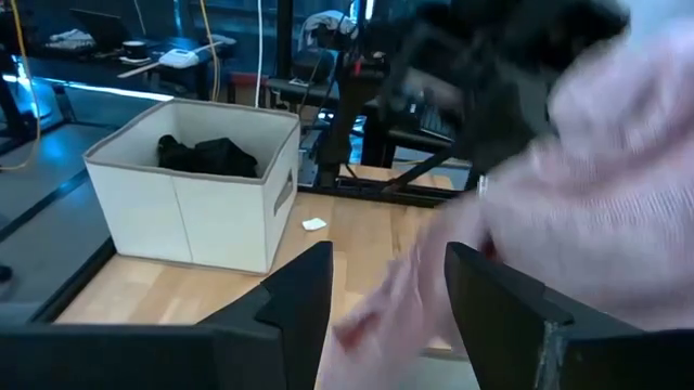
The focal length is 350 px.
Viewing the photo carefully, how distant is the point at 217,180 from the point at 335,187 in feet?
1.338

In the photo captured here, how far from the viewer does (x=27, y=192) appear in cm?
219.8

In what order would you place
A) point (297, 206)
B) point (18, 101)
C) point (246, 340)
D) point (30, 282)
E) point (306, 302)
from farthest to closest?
point (18, 101) → point (30, 282) → point (297, 206) → point (306, 302) → point (246, 340)

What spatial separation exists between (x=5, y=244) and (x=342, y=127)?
2.150 meters

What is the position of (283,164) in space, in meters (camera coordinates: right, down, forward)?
(-0.126, -0.066, 0.666)

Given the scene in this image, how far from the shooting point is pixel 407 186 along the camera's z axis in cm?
96.5

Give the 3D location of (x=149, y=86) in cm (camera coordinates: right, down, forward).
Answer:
(-117.3, -66.0, 203.4)

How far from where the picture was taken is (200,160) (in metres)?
0.634

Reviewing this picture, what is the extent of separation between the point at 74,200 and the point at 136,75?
3.018 feet

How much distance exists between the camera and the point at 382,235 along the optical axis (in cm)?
80.3

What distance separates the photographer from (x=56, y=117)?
306.4cm

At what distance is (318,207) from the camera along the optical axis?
0.858 m

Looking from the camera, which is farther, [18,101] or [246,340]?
[18,101]

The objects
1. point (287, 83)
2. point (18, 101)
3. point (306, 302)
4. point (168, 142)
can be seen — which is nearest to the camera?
point (306, 302)

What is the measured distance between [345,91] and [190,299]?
440 millimetres

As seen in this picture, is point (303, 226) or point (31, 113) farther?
point (31, 113)

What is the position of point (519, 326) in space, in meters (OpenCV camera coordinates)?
(0.032, 0.024, 0.065)

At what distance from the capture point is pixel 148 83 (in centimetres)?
201.8

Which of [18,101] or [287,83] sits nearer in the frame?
[287,83]

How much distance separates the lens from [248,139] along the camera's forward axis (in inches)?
31.60

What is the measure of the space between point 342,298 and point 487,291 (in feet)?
1.916

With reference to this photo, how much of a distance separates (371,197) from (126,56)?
1.929 meters

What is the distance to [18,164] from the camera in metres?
2.438
